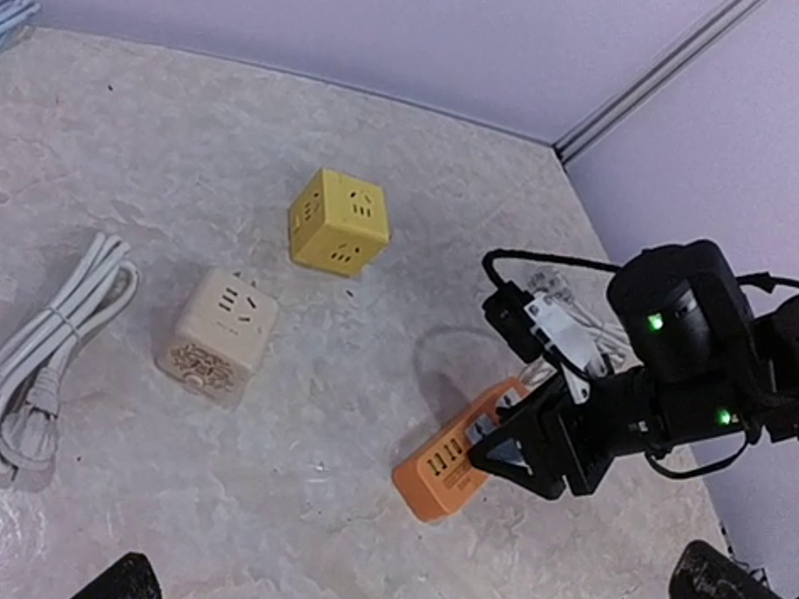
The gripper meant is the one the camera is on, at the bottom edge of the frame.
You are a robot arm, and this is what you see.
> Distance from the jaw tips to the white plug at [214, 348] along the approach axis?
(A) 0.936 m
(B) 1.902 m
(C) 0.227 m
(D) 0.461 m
(C)
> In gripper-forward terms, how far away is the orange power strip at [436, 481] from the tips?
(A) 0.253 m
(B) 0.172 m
(A)
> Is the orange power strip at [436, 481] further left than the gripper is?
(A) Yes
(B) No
(B)
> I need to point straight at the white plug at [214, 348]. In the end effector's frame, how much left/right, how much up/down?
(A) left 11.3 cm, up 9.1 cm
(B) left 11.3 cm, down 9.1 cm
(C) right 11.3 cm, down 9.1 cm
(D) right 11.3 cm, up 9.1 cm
(B)
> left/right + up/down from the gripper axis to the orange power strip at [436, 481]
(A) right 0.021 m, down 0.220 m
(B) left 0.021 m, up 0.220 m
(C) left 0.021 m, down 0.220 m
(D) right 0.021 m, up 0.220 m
(A)
